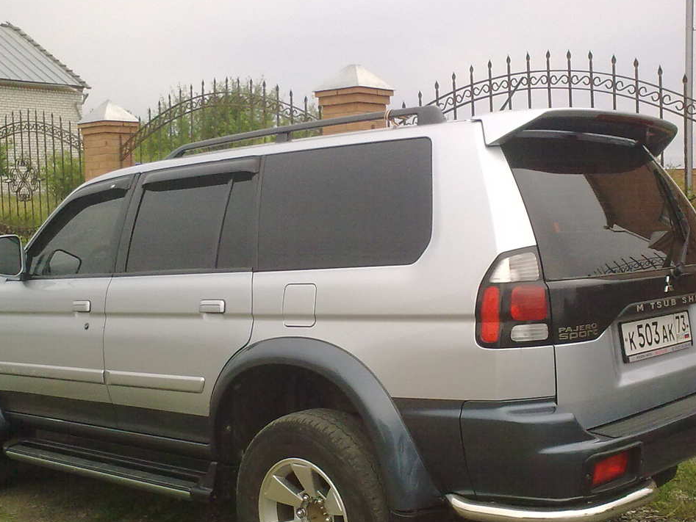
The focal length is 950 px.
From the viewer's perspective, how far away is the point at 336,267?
362 cm

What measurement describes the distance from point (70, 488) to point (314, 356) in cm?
265

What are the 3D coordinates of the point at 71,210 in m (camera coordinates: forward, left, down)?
(5.07, 1.47, -0.27)

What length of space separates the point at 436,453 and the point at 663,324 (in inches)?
41.5

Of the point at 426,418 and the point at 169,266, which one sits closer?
the point at 426,418

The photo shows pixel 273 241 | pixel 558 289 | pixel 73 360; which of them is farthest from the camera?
pixel 73 360

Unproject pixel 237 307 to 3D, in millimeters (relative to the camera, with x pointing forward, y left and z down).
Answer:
(3897, 452, 193)

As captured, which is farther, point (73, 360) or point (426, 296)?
point (73, 360)

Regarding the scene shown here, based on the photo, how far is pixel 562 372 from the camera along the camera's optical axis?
315cm

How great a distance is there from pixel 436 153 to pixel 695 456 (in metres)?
1.51

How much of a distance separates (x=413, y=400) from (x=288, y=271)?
801 millimetres

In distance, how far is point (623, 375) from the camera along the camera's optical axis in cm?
337

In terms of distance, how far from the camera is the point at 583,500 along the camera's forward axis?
3118mm

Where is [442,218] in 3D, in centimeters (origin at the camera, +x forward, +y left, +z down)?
(334, -33, -15)

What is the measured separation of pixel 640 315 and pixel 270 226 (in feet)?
4.95

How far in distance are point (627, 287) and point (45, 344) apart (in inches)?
116

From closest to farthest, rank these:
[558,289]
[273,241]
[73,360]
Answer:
[558,289] < [273,241] < [73,360]

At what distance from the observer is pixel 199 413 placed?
4.06 m

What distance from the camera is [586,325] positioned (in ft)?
10.6

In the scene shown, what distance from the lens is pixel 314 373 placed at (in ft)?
12.1

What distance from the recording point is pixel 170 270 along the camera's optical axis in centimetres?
431

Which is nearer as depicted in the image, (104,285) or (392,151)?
(392,151)

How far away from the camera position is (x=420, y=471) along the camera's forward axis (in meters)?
3.30
